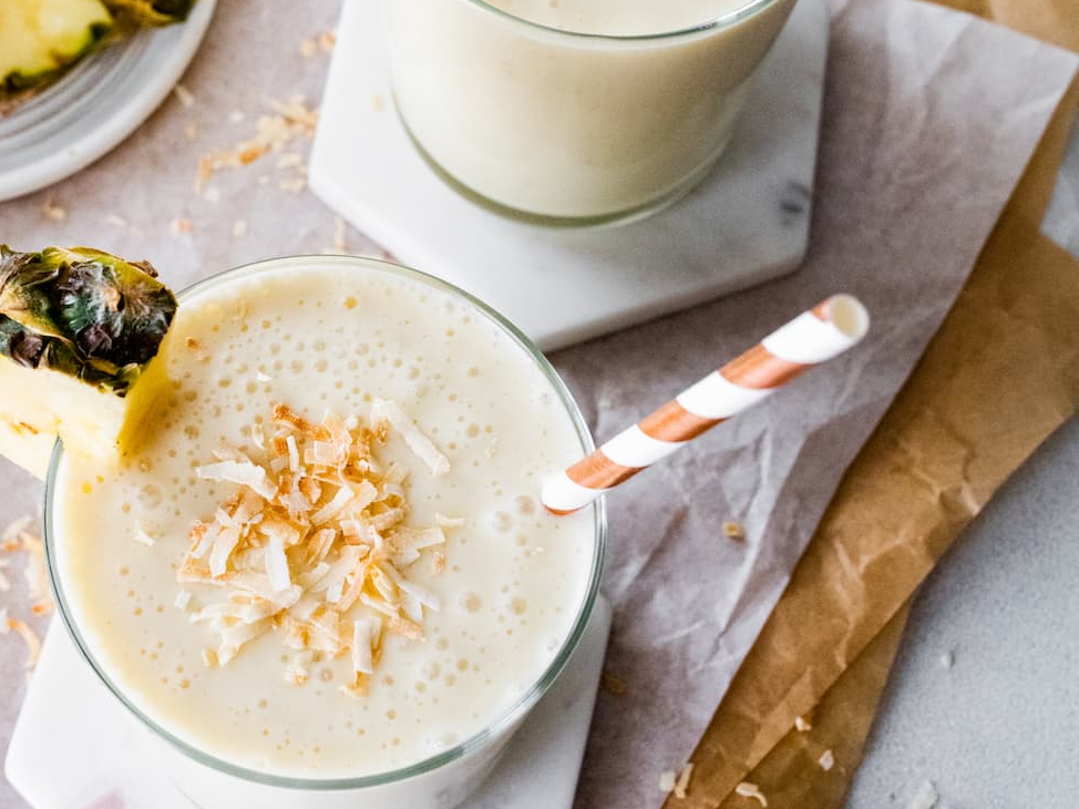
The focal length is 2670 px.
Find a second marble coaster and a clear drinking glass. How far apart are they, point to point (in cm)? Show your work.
Second marble coaster: at (574, 258), depth ≈ 51.7 cm
Clear drinking glass: at (368, 792), depth ≈ 42.7 cm
Difference across the image ≈ 9.1 cm
Depth difference = 51.7 - 42.7 = 9.0 cm
Total distance = √(difference across the image² + depth difference²) = √(9.1² + 9.0²) = 12.8 cm
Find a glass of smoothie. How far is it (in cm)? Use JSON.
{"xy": [334, 550], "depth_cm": 41.8}
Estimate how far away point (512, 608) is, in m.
0.42
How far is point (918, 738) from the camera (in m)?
0.50
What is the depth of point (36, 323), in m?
0.41
